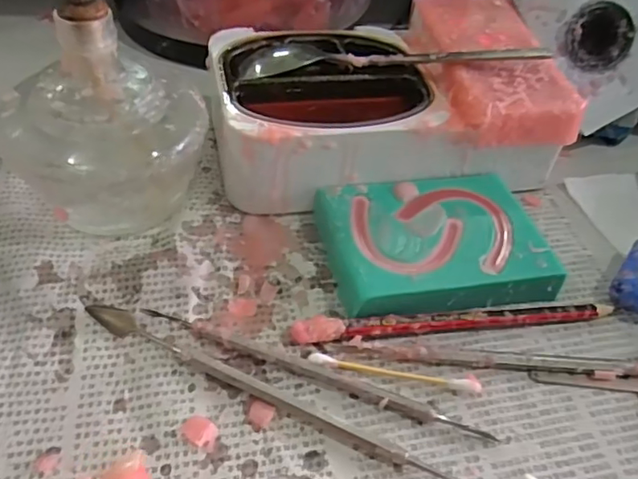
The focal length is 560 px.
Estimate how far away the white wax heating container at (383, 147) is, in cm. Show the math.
Opposite edges: (218, 152), (560, 147)
Real size across the view ~ 20.3 cm
Size in the image = sqrt((560 - 218)**2 + (152 - 147)**2) = 342 px
Depth = focal length * real size / size in the image = 560 * 20.3 / 342 = 33.2 cm
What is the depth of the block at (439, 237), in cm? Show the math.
Opposite edges: (328, 262), (548, 243)
Real size across the view ~ 11.3 cm
Size in the image = sqrt((548 - 328)**2 + (262 - 243)**2) = 221 px
Depth = focal length * real size / size in the image = 560 * 11.3 / 221 = 28.6 cm
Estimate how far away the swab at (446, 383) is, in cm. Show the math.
Opposite edges: (307, 356), (481, 386)
Real size across the view ~ 7.6 cm
Size in the image = sqrt((481 - 307)**2 + (386 - 356)**2) = 177 px
Depth = focal length * real size / size in the image = 560 * 7.6 / 177 = 24.0 cm
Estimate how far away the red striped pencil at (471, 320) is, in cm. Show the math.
Opposite edges: (288, 331), (603, 316)
Real size across the view ~ 14.5 cm
Size in the image = sqrt((603 - 288)**2 + (331 - 316)**2) = 315 px
Depth = focal length * real size / size in the image = 560 * 14.5 / 315 = 25.8 cm
